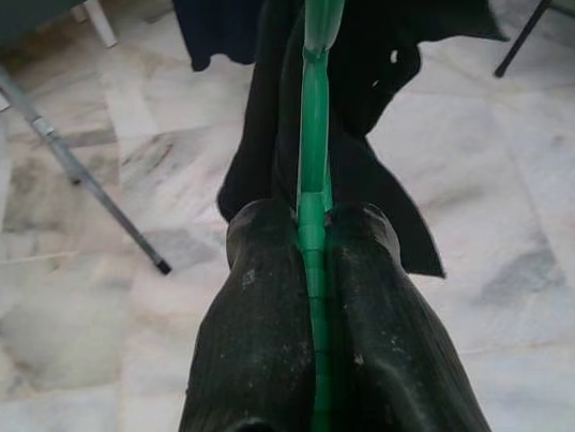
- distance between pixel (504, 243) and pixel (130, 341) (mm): 765
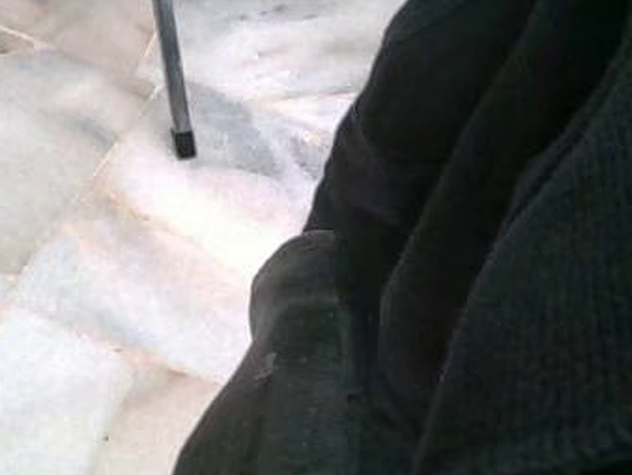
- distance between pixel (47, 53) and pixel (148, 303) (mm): 361
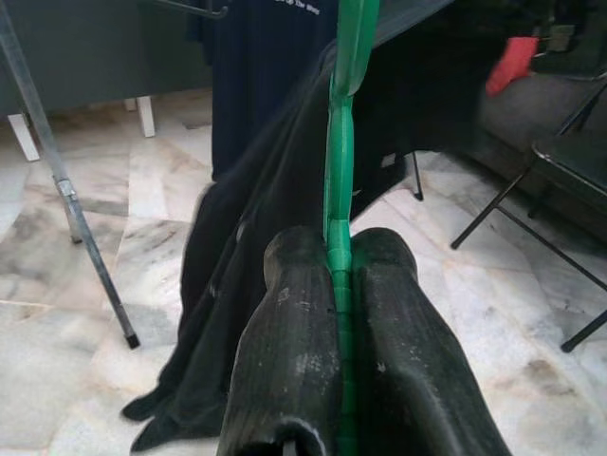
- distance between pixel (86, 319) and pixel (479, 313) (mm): 1002
